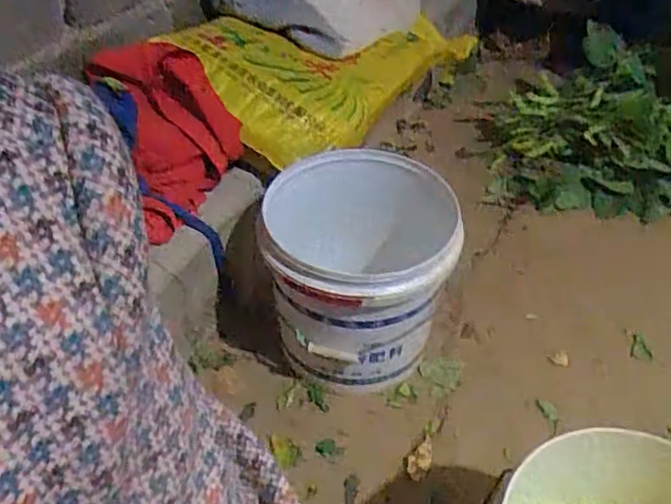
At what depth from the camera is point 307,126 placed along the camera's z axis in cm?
91.1

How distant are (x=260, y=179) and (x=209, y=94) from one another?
13.8cm

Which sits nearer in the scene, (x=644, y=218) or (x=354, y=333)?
(x=354, y=333)

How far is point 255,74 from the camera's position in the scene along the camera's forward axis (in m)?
0.922

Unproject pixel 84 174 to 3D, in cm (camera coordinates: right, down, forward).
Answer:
(-7.2, -2.2, 18.5)

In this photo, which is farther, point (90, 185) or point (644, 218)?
point (644, 218)

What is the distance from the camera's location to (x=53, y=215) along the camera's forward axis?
182 millimetres

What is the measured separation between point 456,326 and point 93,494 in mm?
835

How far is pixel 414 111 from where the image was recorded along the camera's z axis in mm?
1338

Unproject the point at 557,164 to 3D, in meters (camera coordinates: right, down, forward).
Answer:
(0.433, -0.172, 1.260)

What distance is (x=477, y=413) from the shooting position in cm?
89.3

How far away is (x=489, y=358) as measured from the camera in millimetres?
949

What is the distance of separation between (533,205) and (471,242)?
142 millimetres

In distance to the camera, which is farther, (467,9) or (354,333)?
(467,9)

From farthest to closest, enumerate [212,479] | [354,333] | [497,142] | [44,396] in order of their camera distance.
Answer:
1. [497,142]
2. [354,333]
3. [212,479]
4. [44,396]

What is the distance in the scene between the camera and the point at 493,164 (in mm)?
1285

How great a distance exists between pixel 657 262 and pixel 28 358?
1119 millimetres

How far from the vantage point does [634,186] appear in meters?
1.207

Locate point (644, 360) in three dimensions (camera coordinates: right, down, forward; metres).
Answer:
(0.457, 0.161, 0.953)

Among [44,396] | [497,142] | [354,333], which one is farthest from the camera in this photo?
[497,142]

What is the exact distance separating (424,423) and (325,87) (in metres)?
0.501

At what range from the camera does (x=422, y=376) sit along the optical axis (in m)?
0.940

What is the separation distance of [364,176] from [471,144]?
0.505 metres
